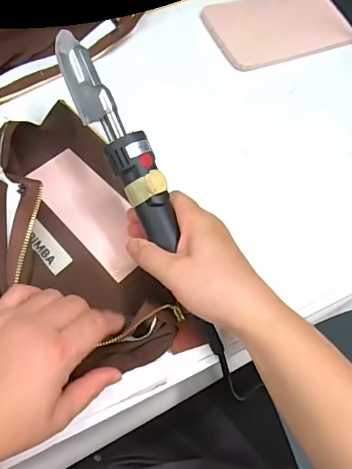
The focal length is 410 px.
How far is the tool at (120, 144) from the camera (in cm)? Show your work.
Opposite edges: (60, 31), (178, 244)
Real size across the line of sight ~ 20.4 cm
Apparent size = sqrt((178 - 60)**2 + (244 - 31)**2) = 244 px
Depth = focal length * real size / apparent size = 410 * 20.4 / 244 = 34.3 cm
